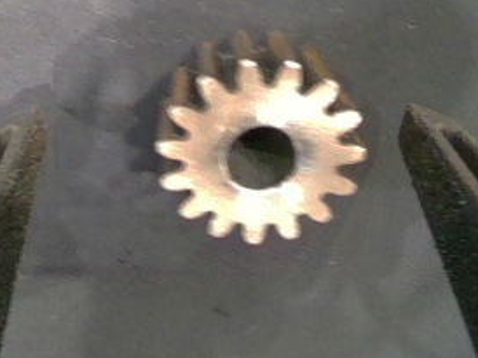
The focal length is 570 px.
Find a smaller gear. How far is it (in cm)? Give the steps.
Location: (234, 166)
Edge pixels: (158, 151), (360, 121)
Size in pixels = √((360 − 158)² + (151 − 121)²) = 204 px
Physical size ≈ 4.0 cm
Depth = focal length × physical size / size in pixels = 570 × 4.0 / 204 = 11.2 cm
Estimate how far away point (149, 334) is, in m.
0.167
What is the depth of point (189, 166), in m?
0.114
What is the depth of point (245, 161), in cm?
12.0
